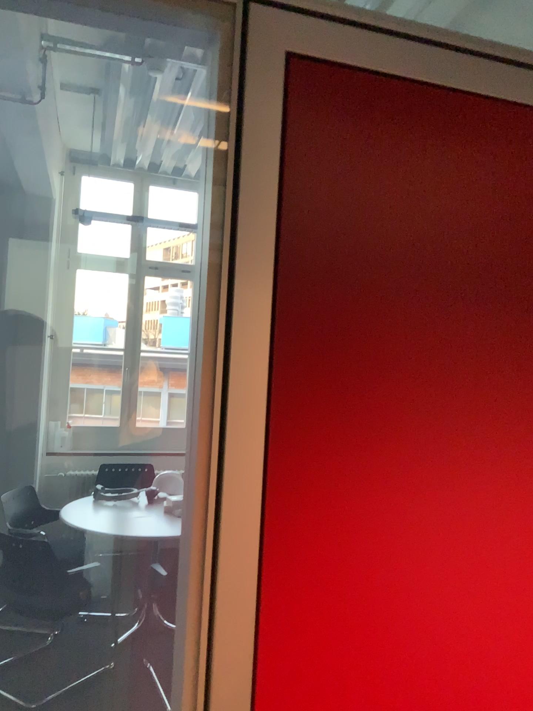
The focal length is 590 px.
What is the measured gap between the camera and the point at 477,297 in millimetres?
799

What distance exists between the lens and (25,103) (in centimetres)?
307

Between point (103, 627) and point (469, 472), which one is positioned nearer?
point (469, 472)

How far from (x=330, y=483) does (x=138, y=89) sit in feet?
12.0

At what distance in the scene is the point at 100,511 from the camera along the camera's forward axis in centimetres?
373

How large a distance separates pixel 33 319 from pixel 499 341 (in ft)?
15.3

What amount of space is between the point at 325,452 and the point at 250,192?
1.08ft

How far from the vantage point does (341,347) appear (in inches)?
29.1

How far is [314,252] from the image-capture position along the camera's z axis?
73cm

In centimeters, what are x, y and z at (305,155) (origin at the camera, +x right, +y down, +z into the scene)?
(5, -24, 73)

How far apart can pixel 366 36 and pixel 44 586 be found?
3.16m

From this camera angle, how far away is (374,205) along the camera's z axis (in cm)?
75

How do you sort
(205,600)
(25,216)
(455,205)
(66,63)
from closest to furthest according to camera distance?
(205,600)
(455,205)
(66,63)
(25,216)

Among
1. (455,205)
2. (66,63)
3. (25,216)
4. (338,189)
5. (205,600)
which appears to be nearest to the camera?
(205,600)

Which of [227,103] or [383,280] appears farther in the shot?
[383,280]

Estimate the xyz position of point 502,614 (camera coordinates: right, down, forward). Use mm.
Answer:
(325, 365, 808)

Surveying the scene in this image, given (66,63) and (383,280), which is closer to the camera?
(383,280)

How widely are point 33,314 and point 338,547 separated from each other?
465cm

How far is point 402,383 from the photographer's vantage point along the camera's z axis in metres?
0.76

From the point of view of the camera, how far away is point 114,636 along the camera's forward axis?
358 centimetres

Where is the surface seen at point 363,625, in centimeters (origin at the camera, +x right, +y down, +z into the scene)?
(12, 35, 74)

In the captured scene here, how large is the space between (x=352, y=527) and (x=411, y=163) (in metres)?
0.47

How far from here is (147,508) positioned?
12.8 ft
